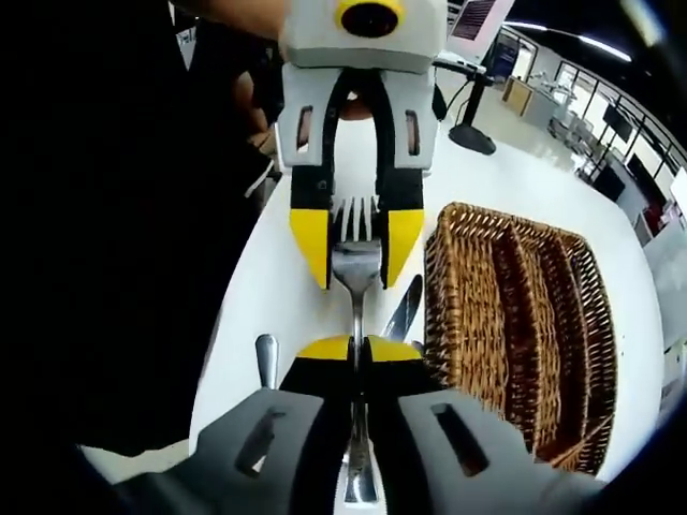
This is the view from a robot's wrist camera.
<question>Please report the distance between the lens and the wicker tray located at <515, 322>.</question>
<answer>15.9 cm</answer>
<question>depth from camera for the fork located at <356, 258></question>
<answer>12.5 cm</answer>
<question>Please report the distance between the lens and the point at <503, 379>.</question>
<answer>14.2 cm</answer>
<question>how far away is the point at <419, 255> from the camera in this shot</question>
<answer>22.3 cm</answer>
